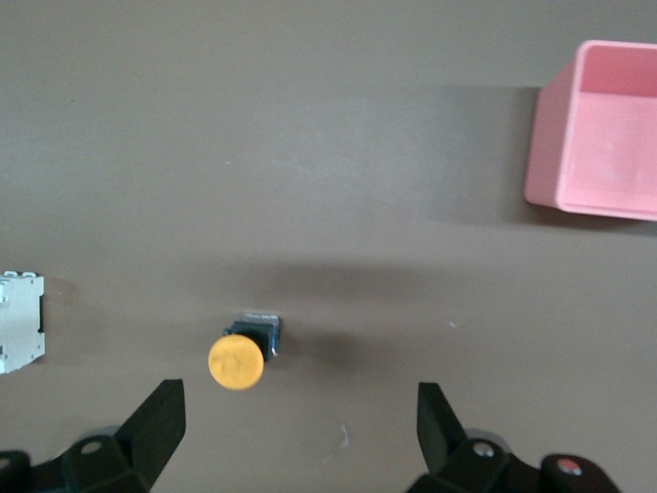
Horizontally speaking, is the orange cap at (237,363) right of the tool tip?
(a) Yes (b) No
b
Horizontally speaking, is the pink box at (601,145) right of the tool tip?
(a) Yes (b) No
a
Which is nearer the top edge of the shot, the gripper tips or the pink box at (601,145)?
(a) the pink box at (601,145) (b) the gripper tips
a
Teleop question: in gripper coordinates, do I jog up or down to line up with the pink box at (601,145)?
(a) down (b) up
b
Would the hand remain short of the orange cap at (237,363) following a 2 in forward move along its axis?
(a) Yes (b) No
a
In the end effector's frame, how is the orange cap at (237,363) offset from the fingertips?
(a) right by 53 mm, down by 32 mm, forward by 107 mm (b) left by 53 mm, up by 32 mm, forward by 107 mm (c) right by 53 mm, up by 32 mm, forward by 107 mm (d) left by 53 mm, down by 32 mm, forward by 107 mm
d
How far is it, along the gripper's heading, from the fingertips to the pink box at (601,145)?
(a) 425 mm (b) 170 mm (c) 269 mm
b
